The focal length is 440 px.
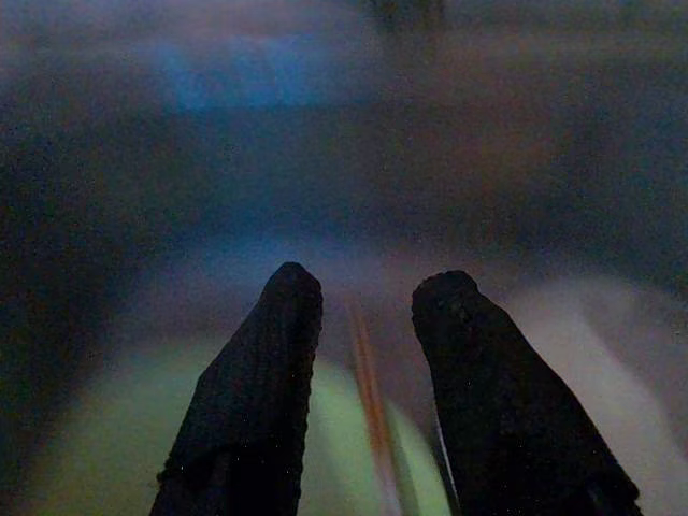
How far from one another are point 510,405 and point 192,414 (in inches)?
1.79

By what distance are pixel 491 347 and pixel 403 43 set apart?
25.4 centimetres

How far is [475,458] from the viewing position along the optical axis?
6.4cm

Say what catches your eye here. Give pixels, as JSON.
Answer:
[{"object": "chopstick", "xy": [371, 399]}, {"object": "green plate", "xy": [98, 453]}]

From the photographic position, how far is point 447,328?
0.082 meters

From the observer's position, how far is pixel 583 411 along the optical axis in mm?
63

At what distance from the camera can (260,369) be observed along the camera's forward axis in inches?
2.59

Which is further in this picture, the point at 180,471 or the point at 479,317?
the point at 479,317

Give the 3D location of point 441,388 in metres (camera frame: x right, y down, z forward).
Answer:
(0.018, 0.025, 0.079)

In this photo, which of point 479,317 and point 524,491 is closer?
point 524,491

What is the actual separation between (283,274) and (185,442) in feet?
0.144

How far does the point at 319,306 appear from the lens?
99mm

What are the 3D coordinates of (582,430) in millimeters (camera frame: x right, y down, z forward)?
(33, 24, 59)

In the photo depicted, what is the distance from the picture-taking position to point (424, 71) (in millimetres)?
266

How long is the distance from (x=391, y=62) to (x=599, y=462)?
0.255m

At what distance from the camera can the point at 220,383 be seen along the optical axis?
2.55 inches

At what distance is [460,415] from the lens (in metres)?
0.071
